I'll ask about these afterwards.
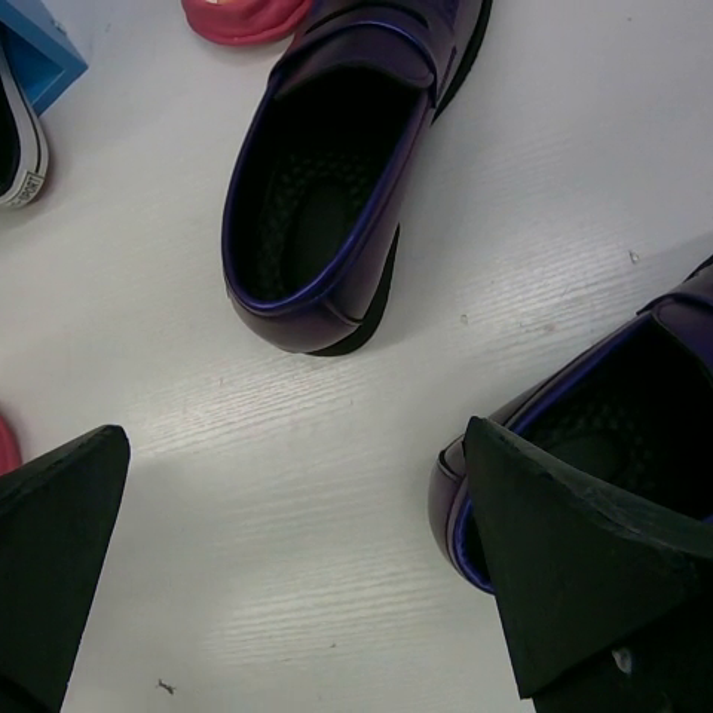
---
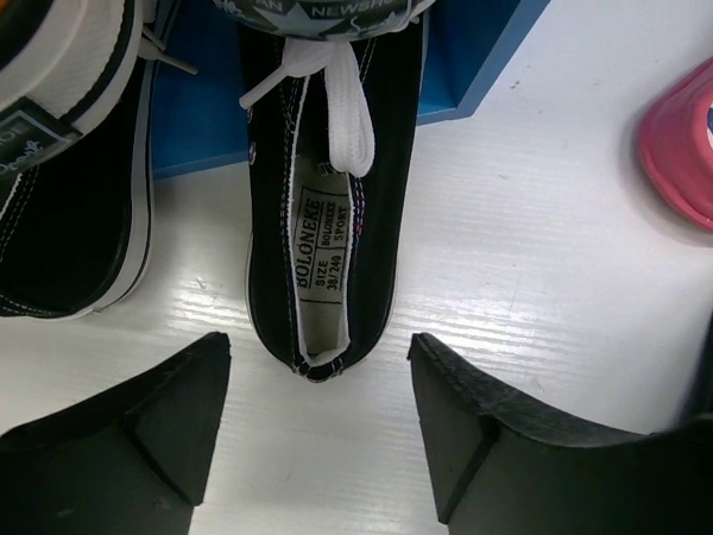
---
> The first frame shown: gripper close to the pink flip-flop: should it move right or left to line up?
left
